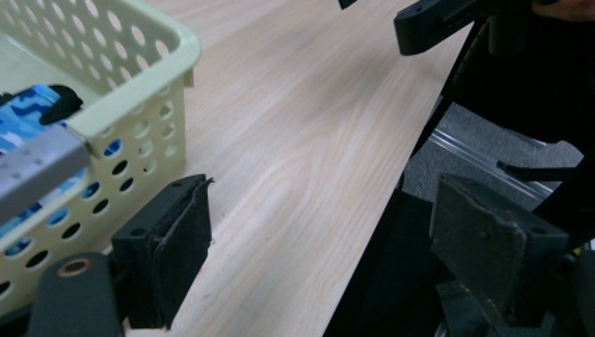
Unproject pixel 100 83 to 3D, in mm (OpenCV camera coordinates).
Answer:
(-126, -54, 192)

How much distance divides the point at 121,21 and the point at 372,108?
19.2 cm

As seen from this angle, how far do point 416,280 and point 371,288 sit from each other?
0.05m

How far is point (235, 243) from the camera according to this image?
0.17m

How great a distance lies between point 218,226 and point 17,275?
0.278ft

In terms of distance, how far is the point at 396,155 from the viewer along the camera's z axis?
0.782 ft

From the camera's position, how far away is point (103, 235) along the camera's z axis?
6.12 inches

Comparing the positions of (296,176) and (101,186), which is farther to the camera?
(296,176)

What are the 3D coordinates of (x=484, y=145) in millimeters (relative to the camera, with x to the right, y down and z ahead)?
(975, -122, 1579)

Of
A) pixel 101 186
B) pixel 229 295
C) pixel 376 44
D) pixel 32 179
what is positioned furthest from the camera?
pixel 376 44

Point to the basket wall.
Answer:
[132,77]

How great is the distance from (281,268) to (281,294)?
0.044ft

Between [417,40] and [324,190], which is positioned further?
[324,190]

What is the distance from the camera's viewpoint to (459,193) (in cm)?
8.2

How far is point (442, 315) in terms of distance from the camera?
27.4 cm

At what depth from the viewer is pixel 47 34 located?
188mm

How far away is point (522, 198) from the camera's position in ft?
4.54

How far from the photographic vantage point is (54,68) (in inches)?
8.24
